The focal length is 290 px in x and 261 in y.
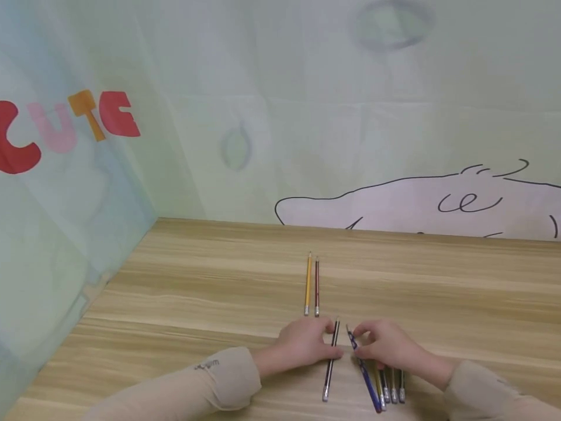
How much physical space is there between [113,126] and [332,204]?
0.48 meters

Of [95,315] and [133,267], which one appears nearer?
[95,315]

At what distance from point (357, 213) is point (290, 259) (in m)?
0.20

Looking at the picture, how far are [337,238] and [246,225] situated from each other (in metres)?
0.23

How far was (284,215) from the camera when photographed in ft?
2.27

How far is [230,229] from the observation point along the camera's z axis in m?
0.70

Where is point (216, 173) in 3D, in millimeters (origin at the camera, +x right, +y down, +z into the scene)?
(-140, -90, 627)

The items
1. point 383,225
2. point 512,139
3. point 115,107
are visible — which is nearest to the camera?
point 512,139

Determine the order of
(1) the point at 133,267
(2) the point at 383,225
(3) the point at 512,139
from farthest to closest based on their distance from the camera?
(2) the point at 383,225
(1) the point at 133,267
(3) the point at 512,139

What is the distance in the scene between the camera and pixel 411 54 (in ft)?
1.42

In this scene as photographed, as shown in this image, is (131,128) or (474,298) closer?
(474,298)

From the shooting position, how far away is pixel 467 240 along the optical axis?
64.6 centimetres

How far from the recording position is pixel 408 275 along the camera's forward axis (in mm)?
569

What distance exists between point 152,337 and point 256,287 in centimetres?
19.8

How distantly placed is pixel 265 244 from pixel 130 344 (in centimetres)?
32.3

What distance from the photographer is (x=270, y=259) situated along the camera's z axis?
2.036ft

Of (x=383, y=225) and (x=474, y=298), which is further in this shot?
(x=383, y=225)

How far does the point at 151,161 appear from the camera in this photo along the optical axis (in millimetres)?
636

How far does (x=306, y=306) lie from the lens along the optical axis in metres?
0.53

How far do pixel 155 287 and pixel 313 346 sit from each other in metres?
0.34

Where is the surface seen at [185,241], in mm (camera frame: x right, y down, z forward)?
(-221, 81, 669)

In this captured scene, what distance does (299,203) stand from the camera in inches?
25.97

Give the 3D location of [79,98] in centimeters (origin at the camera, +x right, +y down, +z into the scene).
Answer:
(-34.2, -21.1, 49.0)
